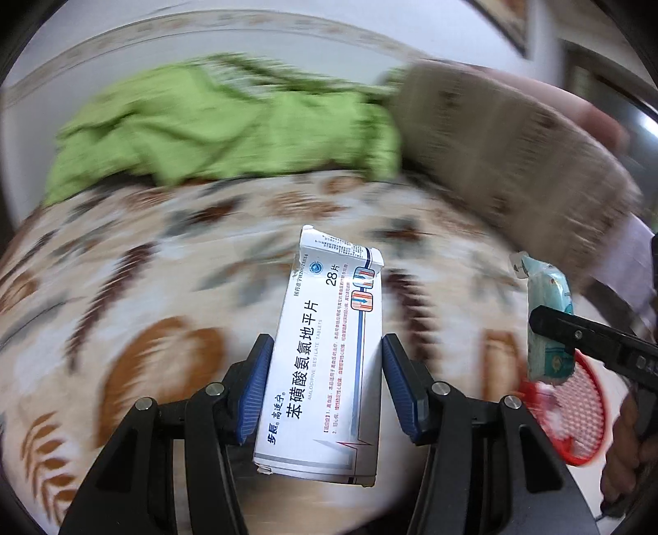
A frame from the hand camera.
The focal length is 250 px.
I need to know: is pixel (457, 145) nearer the camera than pixel (257, 415) is? No
What's the distance from my viewpoint to pixel (334, 171)? About 26.8 inches
Find out if pixel (320, 159) is farther than 10 inches from the camera Yes
In this picture, how far from the camera is pixel (480, 433)? About 2.4 inches
